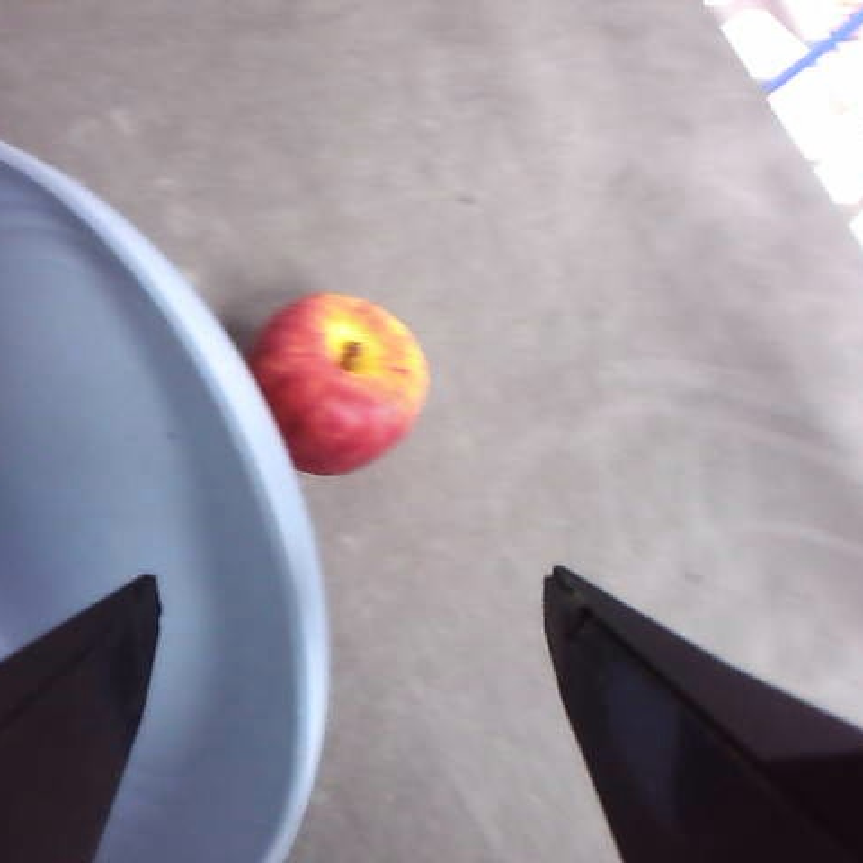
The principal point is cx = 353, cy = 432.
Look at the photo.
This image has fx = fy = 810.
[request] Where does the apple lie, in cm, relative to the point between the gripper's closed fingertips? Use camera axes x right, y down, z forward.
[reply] (-0.5, -4.7, 19.5)
